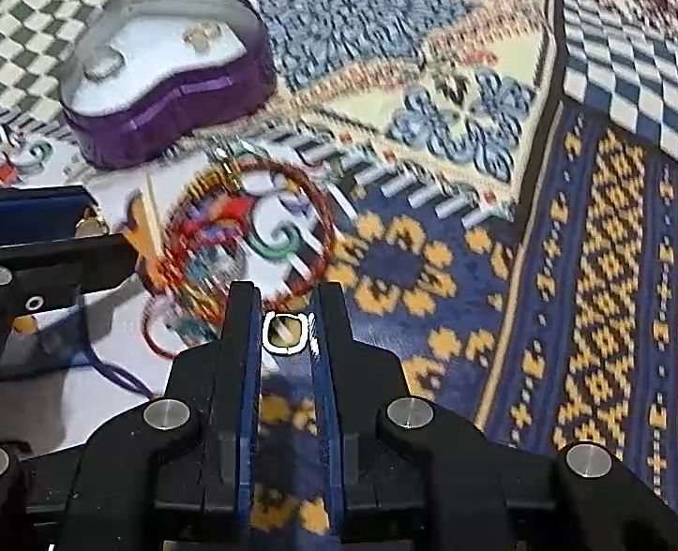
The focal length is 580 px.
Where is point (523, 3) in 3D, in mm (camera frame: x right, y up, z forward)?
(99, 134, 264)

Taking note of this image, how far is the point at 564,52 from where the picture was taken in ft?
0.788

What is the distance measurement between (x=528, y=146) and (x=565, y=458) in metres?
0.170

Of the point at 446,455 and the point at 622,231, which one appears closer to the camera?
the point at 446,455

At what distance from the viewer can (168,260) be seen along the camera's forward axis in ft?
0.594

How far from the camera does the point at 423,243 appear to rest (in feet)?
0.632

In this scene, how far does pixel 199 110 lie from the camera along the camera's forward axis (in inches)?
9.64

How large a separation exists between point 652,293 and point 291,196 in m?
0.138

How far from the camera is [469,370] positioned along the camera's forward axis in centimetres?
16.3

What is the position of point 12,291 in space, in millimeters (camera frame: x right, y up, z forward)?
(-81, -7, 130)

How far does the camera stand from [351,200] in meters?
0.198

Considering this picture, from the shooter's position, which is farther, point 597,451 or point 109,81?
point 109,81

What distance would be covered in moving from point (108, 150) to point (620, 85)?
0.774 feet

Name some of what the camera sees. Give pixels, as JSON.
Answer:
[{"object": "small square-faced ring", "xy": [289, 329]}]

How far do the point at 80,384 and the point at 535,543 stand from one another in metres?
0.128

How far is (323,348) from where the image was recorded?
10.3 centimetres

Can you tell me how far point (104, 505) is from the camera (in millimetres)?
65

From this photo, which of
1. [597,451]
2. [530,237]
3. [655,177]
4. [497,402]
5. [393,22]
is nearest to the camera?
[597,451]
